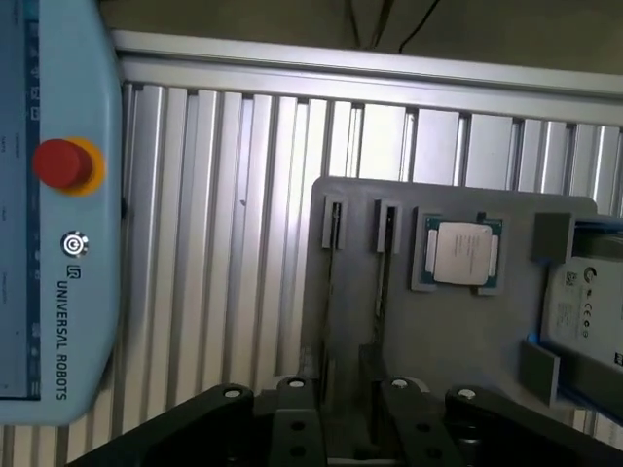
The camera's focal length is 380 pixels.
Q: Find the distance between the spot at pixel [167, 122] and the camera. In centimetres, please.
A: around 28.0 centimetres
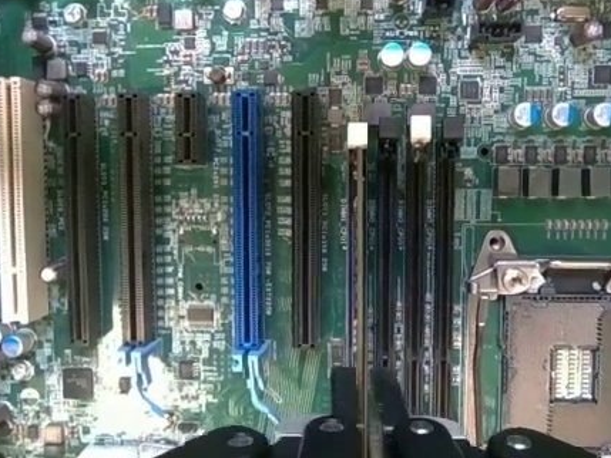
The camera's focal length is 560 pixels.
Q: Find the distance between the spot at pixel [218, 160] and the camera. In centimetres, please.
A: around 20.3 centimetres
